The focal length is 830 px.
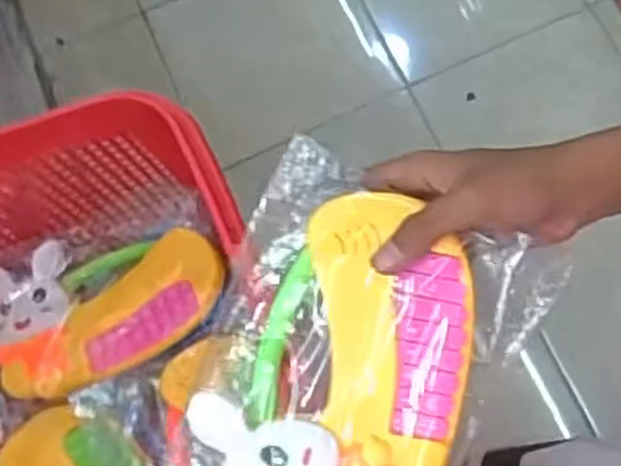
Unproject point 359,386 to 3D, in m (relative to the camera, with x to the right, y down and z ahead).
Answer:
(0.027, 0.076, 0.419)

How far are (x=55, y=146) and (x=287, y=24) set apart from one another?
1.017m

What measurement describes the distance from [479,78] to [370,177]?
1.158 metres

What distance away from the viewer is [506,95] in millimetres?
1504

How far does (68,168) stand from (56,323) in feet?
0.394

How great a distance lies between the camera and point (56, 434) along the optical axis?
0.692 metres

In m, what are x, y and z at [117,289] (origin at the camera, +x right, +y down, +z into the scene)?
(-0.141, 0.045, 0.725)

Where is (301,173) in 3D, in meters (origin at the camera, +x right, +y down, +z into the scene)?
(-0.001, -0.030, 0.435)

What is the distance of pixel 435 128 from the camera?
1.527m

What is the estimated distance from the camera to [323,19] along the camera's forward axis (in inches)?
64.56

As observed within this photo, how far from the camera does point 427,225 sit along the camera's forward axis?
0.403 meters

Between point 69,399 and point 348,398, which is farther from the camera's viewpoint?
point 69,399

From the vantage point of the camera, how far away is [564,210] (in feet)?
1.353

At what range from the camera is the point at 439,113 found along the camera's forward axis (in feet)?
5.028

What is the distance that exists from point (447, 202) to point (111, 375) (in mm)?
384

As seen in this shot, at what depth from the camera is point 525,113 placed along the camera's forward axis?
4.914 ft

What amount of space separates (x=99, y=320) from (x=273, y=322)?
0.322 metres

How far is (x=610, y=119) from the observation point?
1.447m

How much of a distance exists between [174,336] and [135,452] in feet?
0.291
